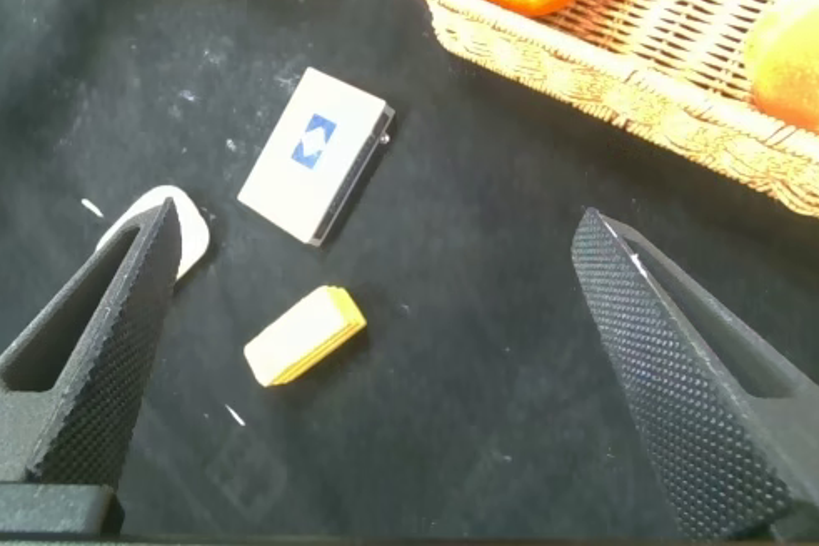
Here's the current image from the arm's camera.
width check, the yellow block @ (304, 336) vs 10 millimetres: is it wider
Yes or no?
yes

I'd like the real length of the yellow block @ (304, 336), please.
72 millimetres

